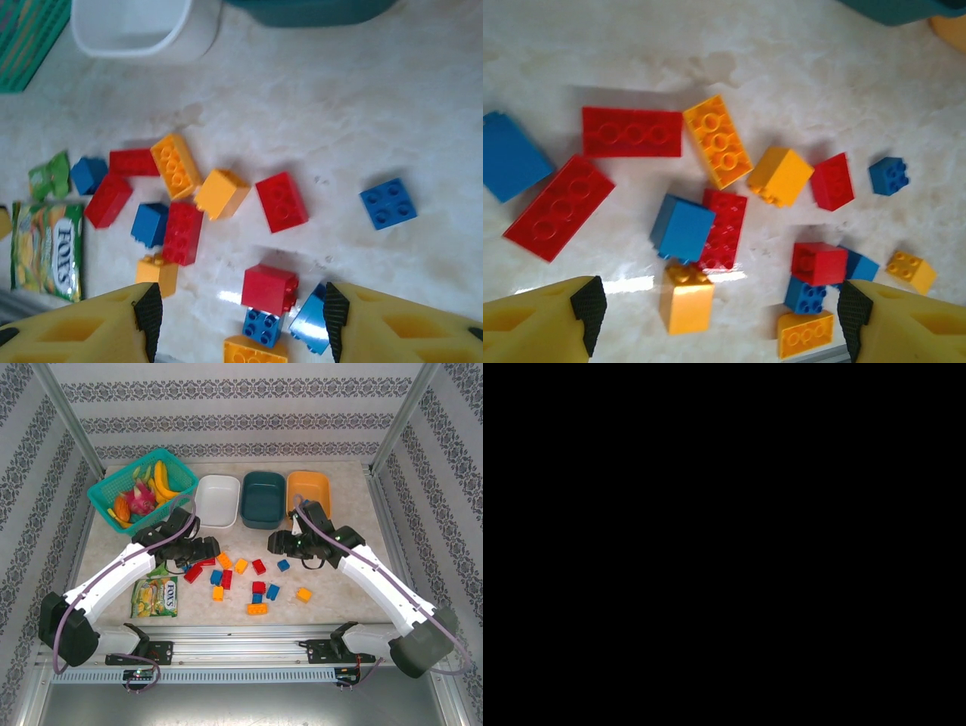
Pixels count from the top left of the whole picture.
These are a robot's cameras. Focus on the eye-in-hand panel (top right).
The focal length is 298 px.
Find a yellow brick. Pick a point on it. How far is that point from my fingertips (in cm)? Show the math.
Where the fingertips would meet: at (721, 292), depth ≈ 9.4 cm
Yellow brick: at (686, 299), depth ≈ 21.6 cm
Forward = object depth − fingertip depth = 21.6 − 9.4 = 12.2 cm
Right of the fingertips ≈ -2.5 cm
Down from the fingertips ≈ 5.0 cm
Straight-line distance = √(forward² + right² + down²) = √(12.2² + (-2.5)² + 5.0²) = 13.4 cm
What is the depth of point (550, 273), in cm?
20.6
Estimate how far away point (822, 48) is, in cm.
27.3
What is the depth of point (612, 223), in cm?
21.9
